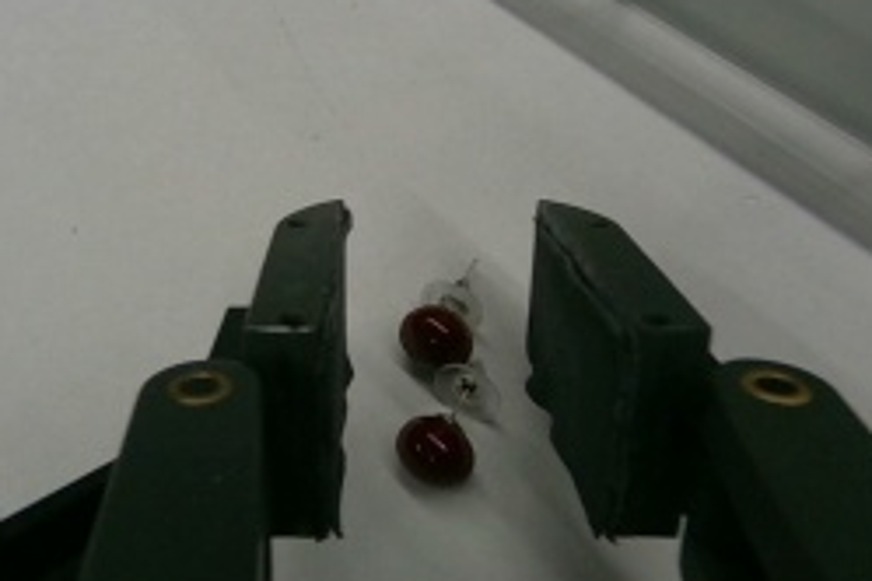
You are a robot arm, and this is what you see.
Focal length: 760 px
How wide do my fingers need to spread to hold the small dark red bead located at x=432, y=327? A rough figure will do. Approximately 1 cm.
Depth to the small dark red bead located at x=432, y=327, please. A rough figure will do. Approximately 12 cm.
